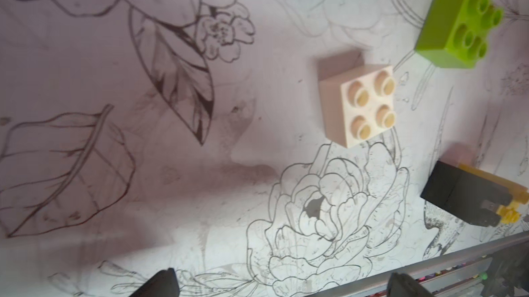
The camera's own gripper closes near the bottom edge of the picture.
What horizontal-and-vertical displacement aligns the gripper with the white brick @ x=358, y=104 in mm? 34 mm right, 62 mm up.
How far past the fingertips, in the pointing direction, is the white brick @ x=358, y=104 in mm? 41 mm.
